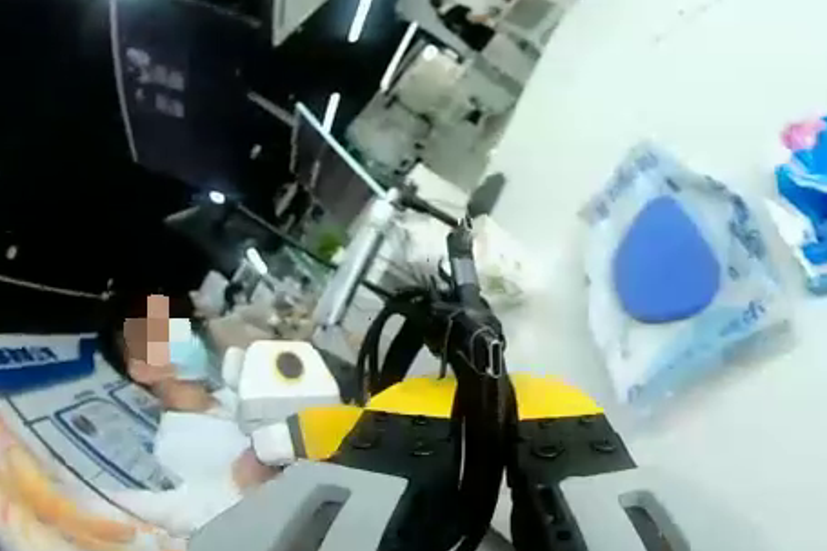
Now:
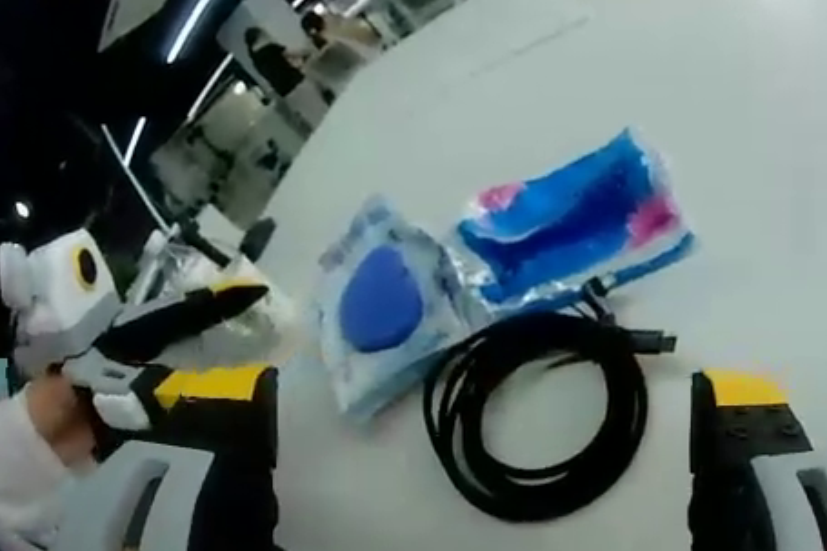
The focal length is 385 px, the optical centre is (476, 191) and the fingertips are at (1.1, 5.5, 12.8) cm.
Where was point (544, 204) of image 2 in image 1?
out of view
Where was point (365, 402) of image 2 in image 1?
[652, 386]
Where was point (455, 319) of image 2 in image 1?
[768, 285]
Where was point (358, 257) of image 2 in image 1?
[630, 210]
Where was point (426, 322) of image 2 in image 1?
[729, 290]
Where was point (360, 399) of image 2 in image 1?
[645, 381]
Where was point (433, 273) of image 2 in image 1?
[730, 229]
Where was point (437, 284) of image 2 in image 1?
[738, 242]
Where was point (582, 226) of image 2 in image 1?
out of view
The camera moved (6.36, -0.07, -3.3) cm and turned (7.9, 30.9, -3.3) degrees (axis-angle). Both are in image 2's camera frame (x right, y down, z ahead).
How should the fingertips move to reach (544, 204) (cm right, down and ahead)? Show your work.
Match in image 1: out of view, so can't triangulate
Depth ≈ 26.1 cm
Right of the camera = (x - centre x) × depth / focal length = (544 - 476) × 26.1 / 385 = 4.6 cm
Down from the camera = (y - centre y) × depth / focal length = (204 - 191) × 26.1 / 385 = 0.9 cm
Offset = (right, down, depth) - fingertips = (4.6, 0.9, 26.1) - (1.1, 5.5, 12.8) = (3.5, -4.6, 13.3) cm
Between the fingers? no
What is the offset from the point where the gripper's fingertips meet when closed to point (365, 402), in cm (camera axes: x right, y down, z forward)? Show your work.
Match in image 1: (652, 386)
Lens distortion: too large to triangulate
Depth ≈ 21.8 cm
Right of the camera ≈ -7.3 cm
Down from the camera ≈ 13.9 cm
Offset = (right, down, depth) - fingertips = (-7.3, 13.9, 21.8) - (1.1, 5.5, 12.8) = (-8.4, 8.4, 9.0) cm
Between the fingers? no
